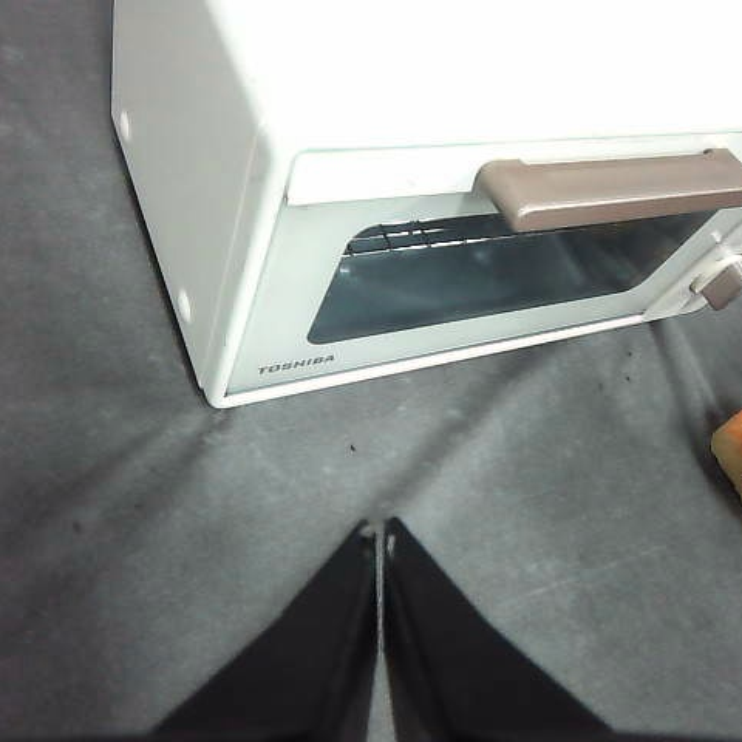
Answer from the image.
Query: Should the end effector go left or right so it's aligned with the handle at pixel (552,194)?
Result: right
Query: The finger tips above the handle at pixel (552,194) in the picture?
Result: no
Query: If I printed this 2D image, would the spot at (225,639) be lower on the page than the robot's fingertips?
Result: yes
